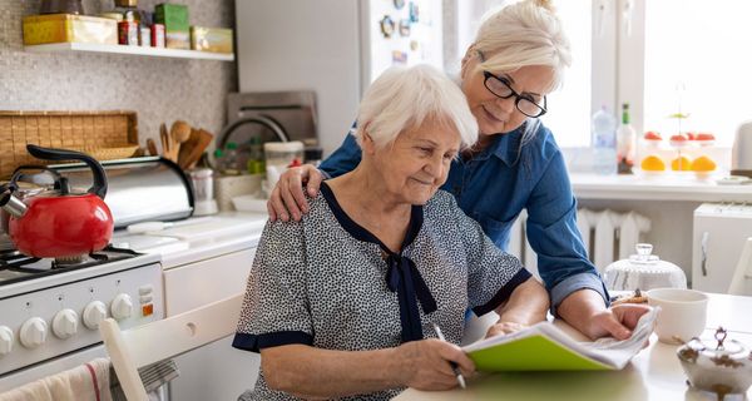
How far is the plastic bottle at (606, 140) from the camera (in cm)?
312.7
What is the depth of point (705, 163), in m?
2.82
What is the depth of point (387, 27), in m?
2.94
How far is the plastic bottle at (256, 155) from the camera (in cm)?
309.2
